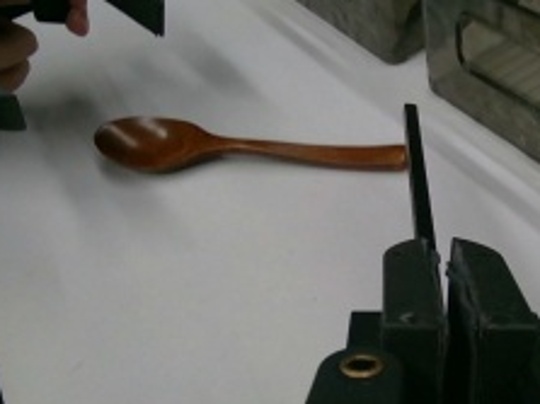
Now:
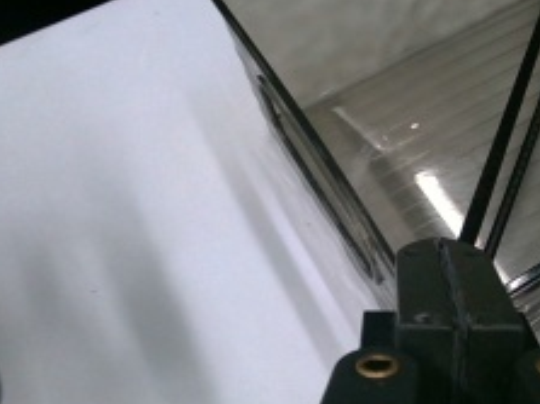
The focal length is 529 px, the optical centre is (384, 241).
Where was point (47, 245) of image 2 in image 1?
[149, 56]
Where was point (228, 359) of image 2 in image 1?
[269, 77]
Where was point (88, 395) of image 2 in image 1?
[186, 104]
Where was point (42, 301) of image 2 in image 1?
[150, 76]
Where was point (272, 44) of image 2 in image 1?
out of view
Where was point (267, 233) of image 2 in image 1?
[285, 30]
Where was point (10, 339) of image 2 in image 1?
[133, 93]
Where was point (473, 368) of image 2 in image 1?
on the gripper
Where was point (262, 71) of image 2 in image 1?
out of view
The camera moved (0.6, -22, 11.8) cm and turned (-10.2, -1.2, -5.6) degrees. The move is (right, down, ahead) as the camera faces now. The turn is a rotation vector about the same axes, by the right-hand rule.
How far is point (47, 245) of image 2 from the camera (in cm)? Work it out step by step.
In image 1: (149, 56)
Lens distortion: small
Corrected for the turn = (149, 56) rotated by (10.2, 1.2, 5.6) degrees = (168, -80)
Parallax in y = -80 - 245 = -325 px
Pixels from centre = -80 - 241 = -321 px
Depth = (focal length * move down - pixels from centre * move ahead) / parallax = (529 * (-22) - (-321) * 11.8) / (-325) = (-11638 - (-3787.8)) / (-325) = -7850.2 / (-325) = 24.2 cm
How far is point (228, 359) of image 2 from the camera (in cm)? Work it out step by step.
In image 1: (269, 77)
Lens distortion: small
Corrected for the turn = (269, 77) rotated by (10.2, 1.2, 5.6) degrees = (295, -43)
Parallax in y = -43 - 359 = -402 px
Pixels from centre = -43 - 241 = -284 px
Depth = (focal length * move down - pixels from centre * move ahead) / parallax = (529 * (-22) - (-284) * 11.8) / (-402) = (-11638 - (-3351.2)) / (-402) = -8286.8 / (-402) = 20.6 cm
